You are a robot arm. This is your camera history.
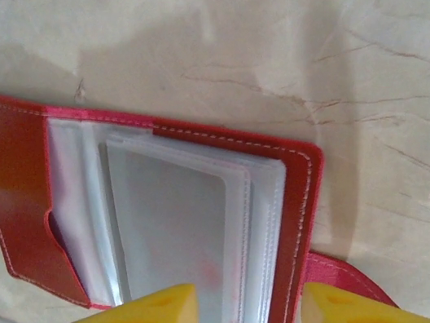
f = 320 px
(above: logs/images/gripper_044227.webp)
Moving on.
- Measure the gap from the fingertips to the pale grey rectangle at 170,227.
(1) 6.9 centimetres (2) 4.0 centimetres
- 2
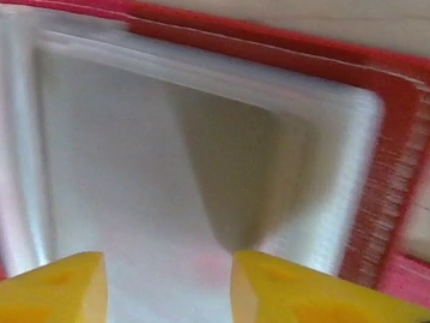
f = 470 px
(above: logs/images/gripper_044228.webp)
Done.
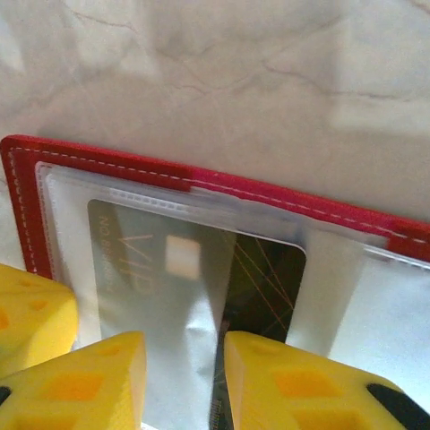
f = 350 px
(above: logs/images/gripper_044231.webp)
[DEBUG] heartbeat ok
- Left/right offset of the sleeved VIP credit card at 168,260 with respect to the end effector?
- 0.5 centimetres left
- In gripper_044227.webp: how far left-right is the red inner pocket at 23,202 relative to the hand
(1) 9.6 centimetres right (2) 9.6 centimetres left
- 2
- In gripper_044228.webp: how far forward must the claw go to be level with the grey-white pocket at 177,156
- 1.0 centimetres
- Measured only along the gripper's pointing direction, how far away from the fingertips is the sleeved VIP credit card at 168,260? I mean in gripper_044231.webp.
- 1.1 centimetres
